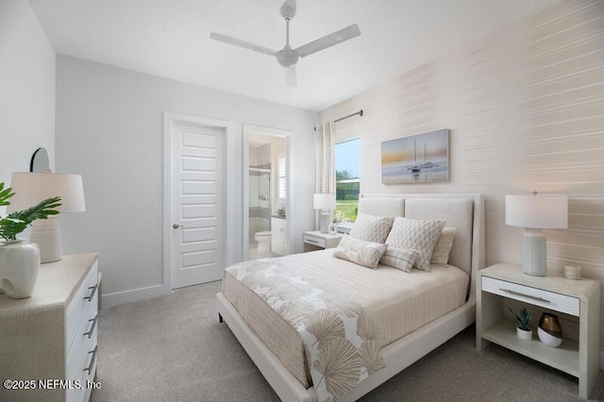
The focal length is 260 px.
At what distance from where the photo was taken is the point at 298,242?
4410 mm

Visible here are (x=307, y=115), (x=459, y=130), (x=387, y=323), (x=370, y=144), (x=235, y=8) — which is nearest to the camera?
(x=387, y=323)

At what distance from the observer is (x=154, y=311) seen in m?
2.80

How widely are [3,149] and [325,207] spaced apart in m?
3.21

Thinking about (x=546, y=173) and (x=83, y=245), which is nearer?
(x=546, y=173)

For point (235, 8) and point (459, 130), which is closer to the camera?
point (235, 8)

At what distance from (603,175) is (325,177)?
305cm

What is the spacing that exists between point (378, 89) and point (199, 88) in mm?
2446

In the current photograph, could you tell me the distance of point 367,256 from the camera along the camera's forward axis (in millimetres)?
2387

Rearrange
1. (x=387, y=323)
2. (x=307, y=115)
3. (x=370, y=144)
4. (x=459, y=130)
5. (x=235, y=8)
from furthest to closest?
1. (x=307, y=115)
2. (x=370, y=144)
3. (x=459, y=130)
4. (x=235, y=8)
5. (x=387, y=323)

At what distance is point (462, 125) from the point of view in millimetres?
2670

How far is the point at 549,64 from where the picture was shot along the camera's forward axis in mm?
2113

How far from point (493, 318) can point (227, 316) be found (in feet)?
7.59

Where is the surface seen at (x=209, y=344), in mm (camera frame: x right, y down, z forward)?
(-793, 1227, 2197)

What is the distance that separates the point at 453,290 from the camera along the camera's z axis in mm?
2186

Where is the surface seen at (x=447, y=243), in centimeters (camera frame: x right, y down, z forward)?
(139, 41, 246)

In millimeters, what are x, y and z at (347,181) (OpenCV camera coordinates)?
(740, -313, 4164)

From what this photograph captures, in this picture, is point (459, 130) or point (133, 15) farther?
point (459, 130)

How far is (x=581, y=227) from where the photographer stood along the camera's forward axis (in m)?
1.97

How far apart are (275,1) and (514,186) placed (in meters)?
2.56

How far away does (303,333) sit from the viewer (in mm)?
1332

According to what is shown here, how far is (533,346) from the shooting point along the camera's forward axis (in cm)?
192

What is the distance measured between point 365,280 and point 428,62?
2.55 metres
